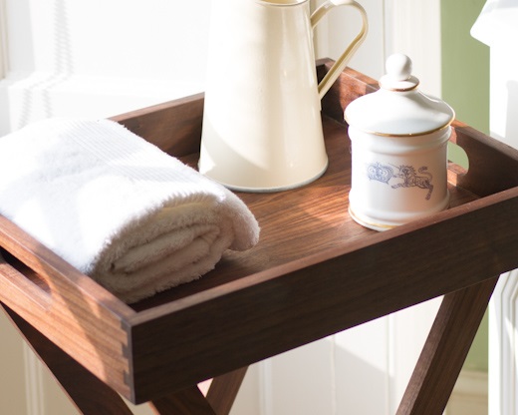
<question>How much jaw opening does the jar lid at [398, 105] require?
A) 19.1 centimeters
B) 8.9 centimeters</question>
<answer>B</answer>
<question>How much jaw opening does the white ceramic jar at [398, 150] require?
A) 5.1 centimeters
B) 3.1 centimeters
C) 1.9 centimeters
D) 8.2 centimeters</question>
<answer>D</answer>
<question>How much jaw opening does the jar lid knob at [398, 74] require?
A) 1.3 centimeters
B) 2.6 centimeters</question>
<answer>B</answer>
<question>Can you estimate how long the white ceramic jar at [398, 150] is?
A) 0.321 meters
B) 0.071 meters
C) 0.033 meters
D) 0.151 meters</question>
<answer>D</answer>
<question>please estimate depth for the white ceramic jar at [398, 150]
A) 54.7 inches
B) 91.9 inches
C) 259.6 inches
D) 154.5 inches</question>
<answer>A</answer>
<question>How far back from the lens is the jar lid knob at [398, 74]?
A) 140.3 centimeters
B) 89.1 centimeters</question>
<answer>A</answer>
